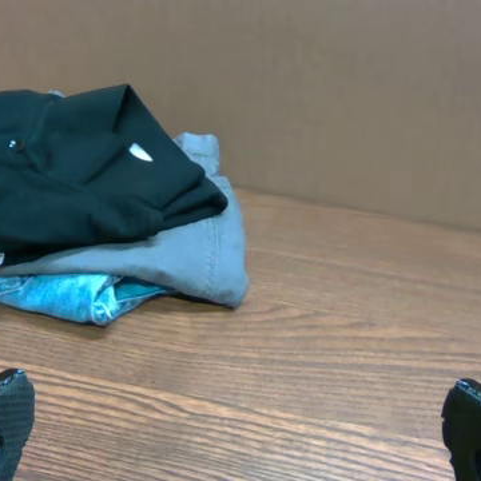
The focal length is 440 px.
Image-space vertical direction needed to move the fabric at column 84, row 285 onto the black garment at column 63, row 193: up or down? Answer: Up
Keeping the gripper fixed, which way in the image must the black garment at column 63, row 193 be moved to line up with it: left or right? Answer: Right
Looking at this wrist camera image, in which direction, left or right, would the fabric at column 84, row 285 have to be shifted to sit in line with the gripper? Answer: Right
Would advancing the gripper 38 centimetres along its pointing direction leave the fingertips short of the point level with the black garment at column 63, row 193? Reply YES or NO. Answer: NO
